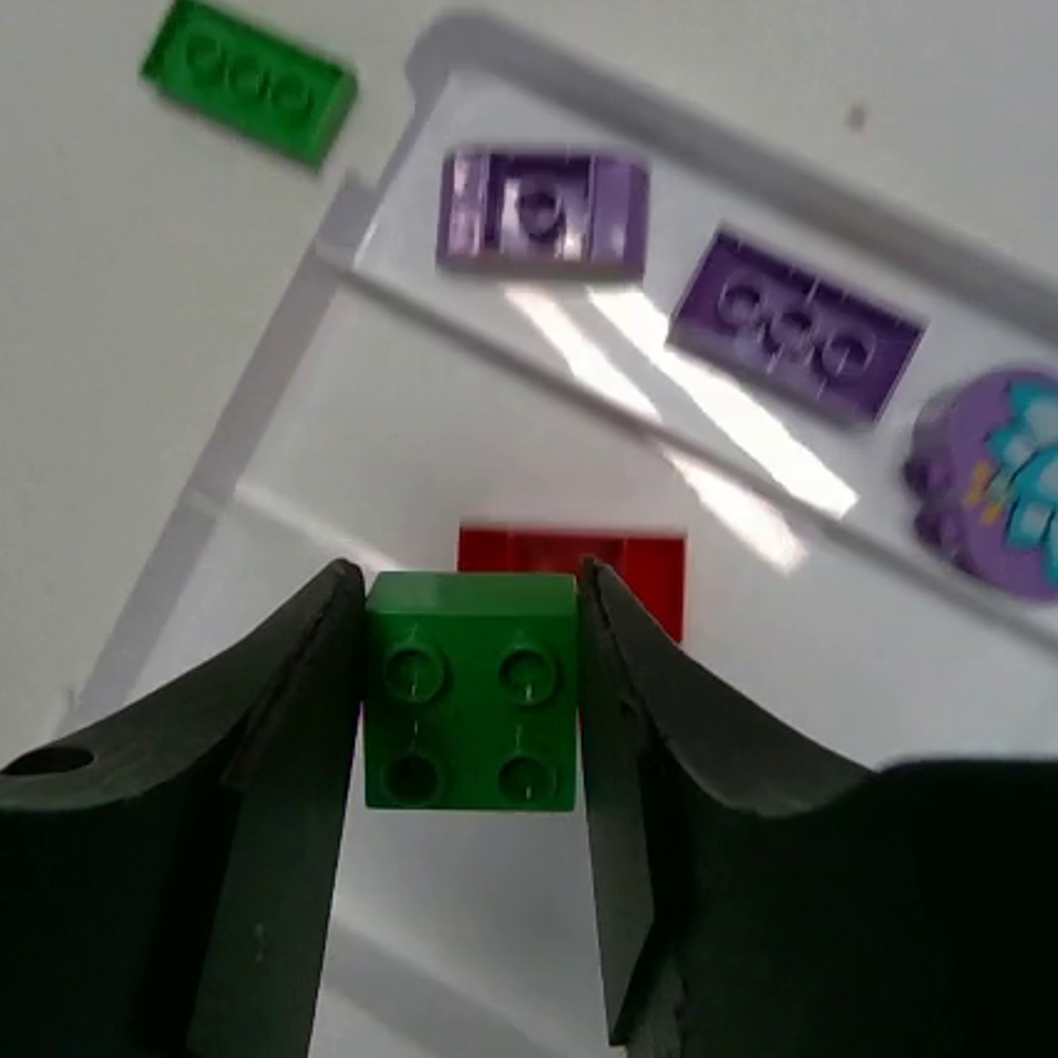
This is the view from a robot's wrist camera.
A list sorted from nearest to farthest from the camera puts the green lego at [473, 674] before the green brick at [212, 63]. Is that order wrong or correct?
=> correct
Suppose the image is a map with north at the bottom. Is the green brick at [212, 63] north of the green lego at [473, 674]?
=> no
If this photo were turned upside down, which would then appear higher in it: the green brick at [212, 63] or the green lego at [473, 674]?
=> the green lego
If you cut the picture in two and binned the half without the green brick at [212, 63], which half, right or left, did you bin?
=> right
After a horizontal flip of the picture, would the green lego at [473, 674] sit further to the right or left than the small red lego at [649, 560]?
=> right
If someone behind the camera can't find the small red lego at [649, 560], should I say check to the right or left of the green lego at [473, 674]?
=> right
